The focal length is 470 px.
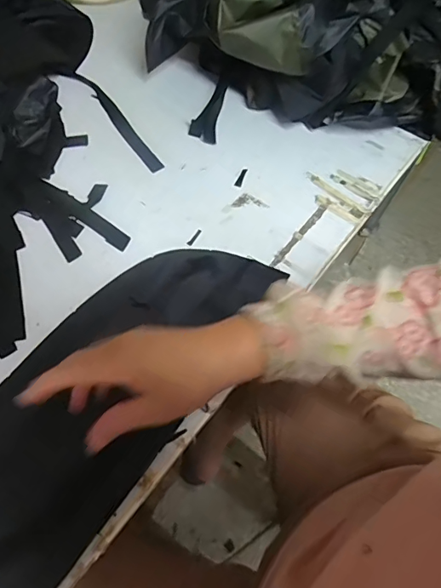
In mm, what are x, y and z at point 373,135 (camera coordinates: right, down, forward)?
(228, -238, 708)

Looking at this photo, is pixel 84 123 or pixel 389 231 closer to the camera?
pixel 84 123

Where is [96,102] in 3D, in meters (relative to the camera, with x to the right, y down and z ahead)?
(-0.190, -0.295, 0.695)

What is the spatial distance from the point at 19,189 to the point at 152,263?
210 mm

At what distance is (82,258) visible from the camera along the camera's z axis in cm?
57.9

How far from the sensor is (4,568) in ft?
1.45

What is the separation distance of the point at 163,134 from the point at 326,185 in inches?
9.62

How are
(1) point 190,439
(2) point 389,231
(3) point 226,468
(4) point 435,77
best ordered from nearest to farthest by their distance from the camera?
1. (1) point 190,439
2. (4) point 435,77
3. (3) point 226,468
4. (2) point 389,231

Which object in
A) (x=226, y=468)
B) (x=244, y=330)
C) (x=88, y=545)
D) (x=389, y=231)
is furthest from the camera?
(x=389, y=231)

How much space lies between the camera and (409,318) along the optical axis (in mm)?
360

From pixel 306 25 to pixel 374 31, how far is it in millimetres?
131

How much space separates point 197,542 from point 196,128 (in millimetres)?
915

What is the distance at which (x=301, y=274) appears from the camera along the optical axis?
0.60m

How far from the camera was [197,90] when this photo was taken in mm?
720

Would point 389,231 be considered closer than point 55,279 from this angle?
No

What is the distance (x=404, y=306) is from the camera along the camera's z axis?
0.36m

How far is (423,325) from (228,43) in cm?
44.6

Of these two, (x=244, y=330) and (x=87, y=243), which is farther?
(x=87, y=243)

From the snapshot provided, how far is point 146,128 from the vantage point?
67.0 centimetres

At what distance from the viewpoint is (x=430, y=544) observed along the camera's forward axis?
0.27 m

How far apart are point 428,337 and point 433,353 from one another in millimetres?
12

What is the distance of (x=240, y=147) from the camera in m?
0.67

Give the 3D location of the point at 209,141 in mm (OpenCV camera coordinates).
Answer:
(-17, -224, 678)
